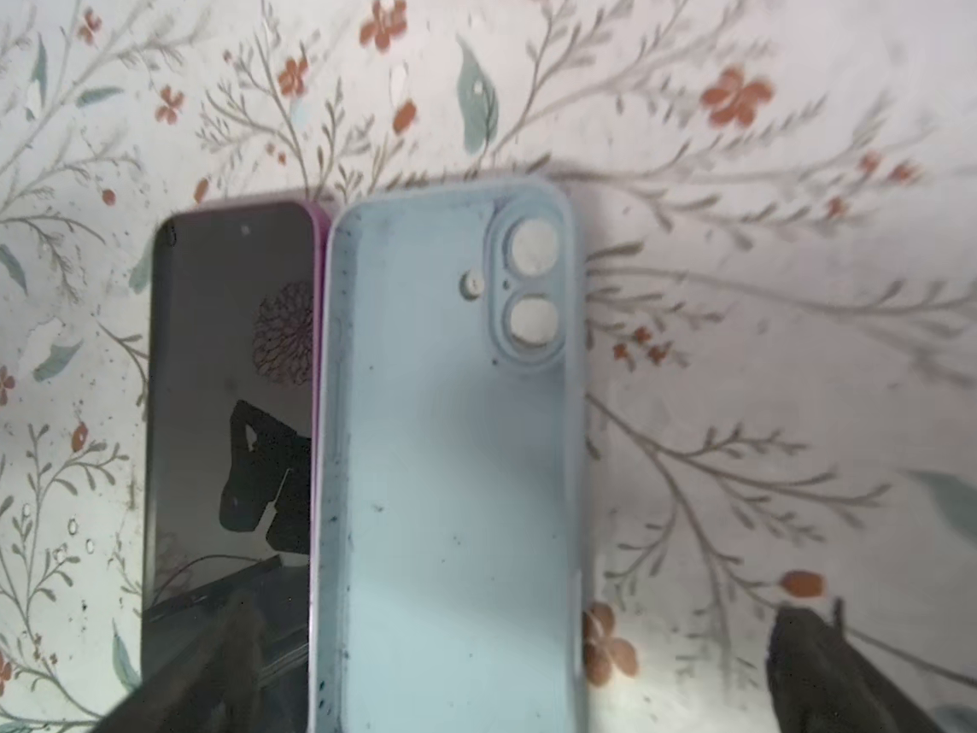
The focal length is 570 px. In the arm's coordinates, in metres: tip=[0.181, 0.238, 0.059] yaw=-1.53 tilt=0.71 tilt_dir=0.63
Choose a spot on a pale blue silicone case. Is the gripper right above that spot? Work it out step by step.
Pale blue silicone case: pixel (448, 523)
Going straight down, the gripper lands at: (606, 566)
Gap right in the picture ~ -0.043 m
Gap up in the picture ~ 0.005 m
Picture right, in the arm's axes = (cos(yaw), sin(yaw)) = (cos(-1.53), sin(-1.53)) = (0.041, -0.999)
Picture up, in the arm's axes = (-sin(yaw), cos(yaw)) = (0.999, 0.041)
Move = gap right * picture right + gap up * picture up = -0.043 * (0.041, -0.999) + 0.005 * (0.999, 0.041) = (0.003, 0.043) m
Goal = tip + move = (0.181, 0.238) + (0.003, 0.043) = (0.184, 0.281) m
Distance to move = sqrt(0.003**2 + 0.043**2) = 0.043 m
Lined up (within 0.02 m)? 0.043 >= 0.02, so no
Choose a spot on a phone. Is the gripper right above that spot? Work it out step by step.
Phone: pixel (237, 252)
Going straight down, the gripper lands at: (606, 566)
Gap right in the picture ~ -0.113 m
Gap up in the picture ~ 0.077 m
Picture right, in the arm's axes = (cos(yaw), sin(yaw)) = (cos(-1.53), sin(-1.53)) = (0.041, -0.999)
Picture up, in the arm's axes = (-sin(yaw), cos(yaw)) = (0.999, 0.041)
Move = gap right * picture right + gap up * picture up = -0.113 * (0.041, -0.999) + 0.077 * (0.999, 0.041) = (0.072, 0.116) m
Goal = tip + move = (0.181, 0.238) + (0.072, 0.116) = (0.253, 0.354) m
Distance to move = sqrt(0.072**2 + 0.116**2) = 0.137 m
Lined up (within 0.02 m)? 0.137 >= 0.02, so no
